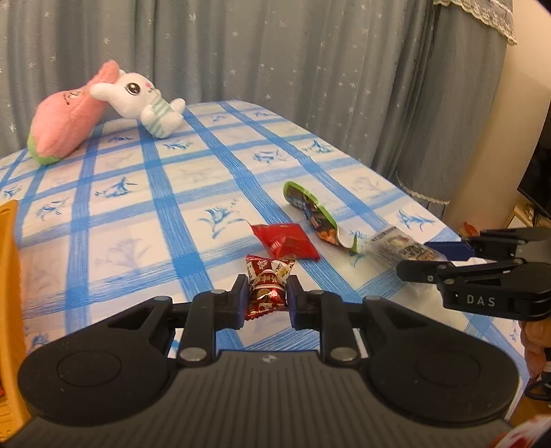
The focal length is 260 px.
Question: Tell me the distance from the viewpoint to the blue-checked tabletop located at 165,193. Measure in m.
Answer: About 0.318 metres

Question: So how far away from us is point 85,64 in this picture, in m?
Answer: About 0.498 metres

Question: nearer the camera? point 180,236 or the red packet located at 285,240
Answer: The red packet located at 285,240

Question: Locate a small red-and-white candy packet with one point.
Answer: 268,288

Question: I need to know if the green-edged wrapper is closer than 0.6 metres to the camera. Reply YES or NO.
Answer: YES

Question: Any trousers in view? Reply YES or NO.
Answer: NO

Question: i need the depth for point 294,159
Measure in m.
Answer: About 0.419 metres

